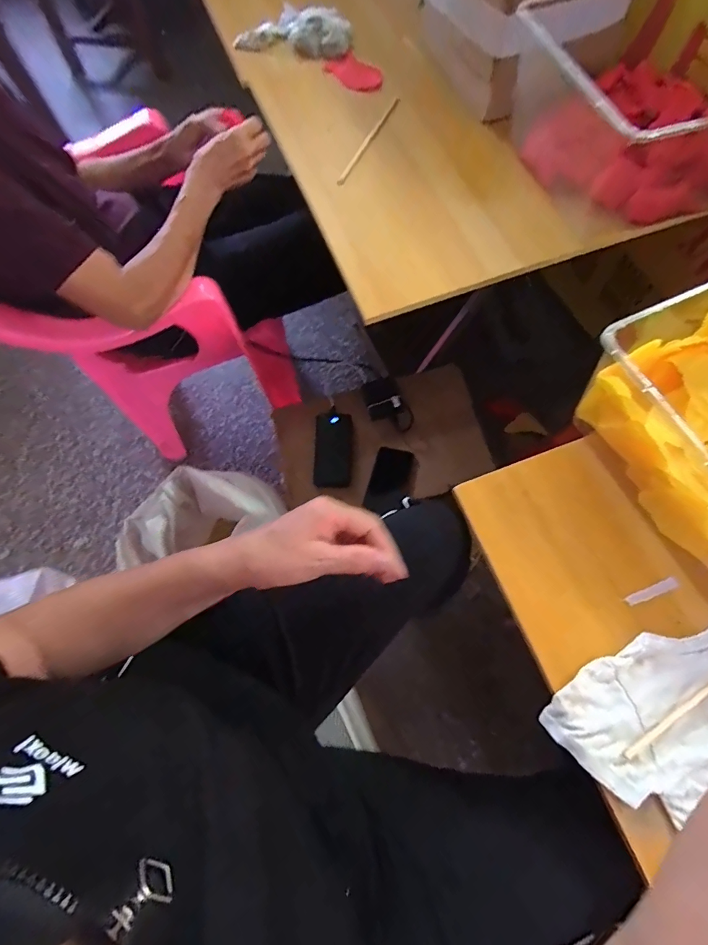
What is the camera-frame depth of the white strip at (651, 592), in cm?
44.6
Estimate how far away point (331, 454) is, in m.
0.88
